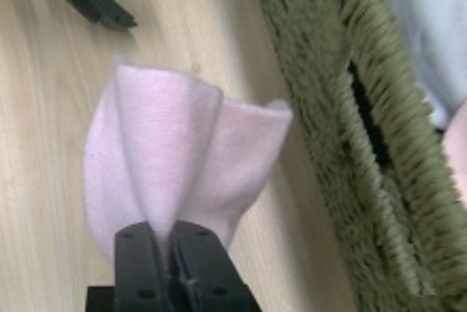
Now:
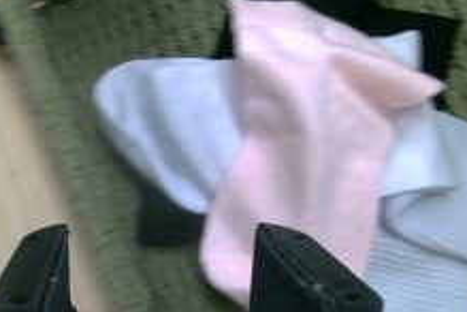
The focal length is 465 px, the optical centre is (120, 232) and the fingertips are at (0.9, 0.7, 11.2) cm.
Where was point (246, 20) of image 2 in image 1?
out of view
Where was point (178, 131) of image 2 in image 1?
[431, 22]
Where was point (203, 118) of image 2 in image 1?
[466, 9]
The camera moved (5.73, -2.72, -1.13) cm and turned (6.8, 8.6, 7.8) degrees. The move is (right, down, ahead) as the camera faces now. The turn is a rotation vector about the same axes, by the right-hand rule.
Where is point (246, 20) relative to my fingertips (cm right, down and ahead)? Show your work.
In image 1: out of view, so can't triangulate
Depth by eye ≈ 20.5 cm
Right of the camera = (x − centre x) × depth ÷ focal length = (246 − 120) × 20.5 ÷ 465 = 5.6 cm
Down from the camera = (y − centre y) × depth ÷ focal length = (20 − 232) × 20.5 ÷ 465 = -9.3 cm
Offset = (right, down, depth) − fingertips = (5.6, -9.3, 20.5) − (0.9, 0.7, 11.2) = (4.7, -10.0, 9.3) cm
Between the fingers? no
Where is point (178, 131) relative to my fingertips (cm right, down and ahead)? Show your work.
In image 1: (431, 22)
Lens distortion: small
Corrected for the turn = (431, 22) rotated by (-6.8, -8.6, -7.8) degrees = (304, 68)
Shift in x = 304 − 178 = 126 px
Pixels from centre = 304 − 120 = 184 px
Depth = (focal length × move right − pixels from centre × move ahead) ÷ shift = (465 × 5.73 − 184 × (-1.13)) ÷ 126 = (2664.45 − (-207.92)) ÷ 126 = 2872.37 ÷ 126 = 22.8 cm
Right of the camera = (x − centre x) × depth ÷ focal length = (178 − 120) × 22.8 ÷ 465 = 2.8 cm
Down from the camera = (y − centre y) × depth ÷ focal length = (131 − 232) × 22.8 ÷ 465 = -5.0 cm
Offset = (right, down, depth) − fingertips = (2.8, -5.0, 22.8) − (0.9, 0.7, 11.2) = (1.9, -5.7, 11.6) cm
Between the fingers? no
